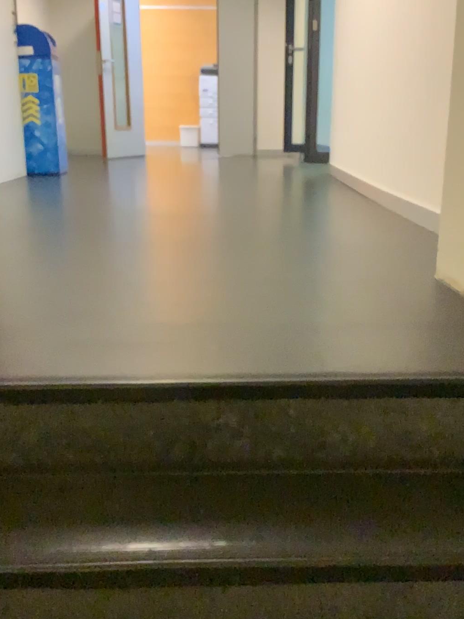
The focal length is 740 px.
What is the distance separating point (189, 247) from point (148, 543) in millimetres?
1554

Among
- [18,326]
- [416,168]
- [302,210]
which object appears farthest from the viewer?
[302,210]

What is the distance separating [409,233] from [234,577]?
2.08m

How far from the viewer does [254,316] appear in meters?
1.66

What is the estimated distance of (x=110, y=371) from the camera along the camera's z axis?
1289 millimetres

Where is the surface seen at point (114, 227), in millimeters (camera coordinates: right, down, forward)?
(-468, -327, 2945)

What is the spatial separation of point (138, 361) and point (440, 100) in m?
1.94

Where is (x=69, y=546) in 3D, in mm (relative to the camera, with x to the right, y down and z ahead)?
(-234, 342, 1063)

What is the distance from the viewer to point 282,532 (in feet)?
3.61

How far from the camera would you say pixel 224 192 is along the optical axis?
4121mm

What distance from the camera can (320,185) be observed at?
4.61 meters

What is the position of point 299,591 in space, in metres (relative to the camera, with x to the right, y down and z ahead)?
(0.10, 0.40, 1.04)

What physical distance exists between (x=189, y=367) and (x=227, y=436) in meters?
0.14

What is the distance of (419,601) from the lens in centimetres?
105

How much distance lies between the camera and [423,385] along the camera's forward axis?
1244 mm

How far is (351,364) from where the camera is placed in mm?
1311

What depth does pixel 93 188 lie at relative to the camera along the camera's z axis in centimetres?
422

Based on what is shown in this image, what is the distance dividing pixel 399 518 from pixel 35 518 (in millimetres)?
564

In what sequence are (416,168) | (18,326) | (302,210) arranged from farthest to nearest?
(302,210)
(416,168)
(18,326)

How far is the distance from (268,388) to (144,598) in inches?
15.4

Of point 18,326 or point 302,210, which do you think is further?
point 302,210
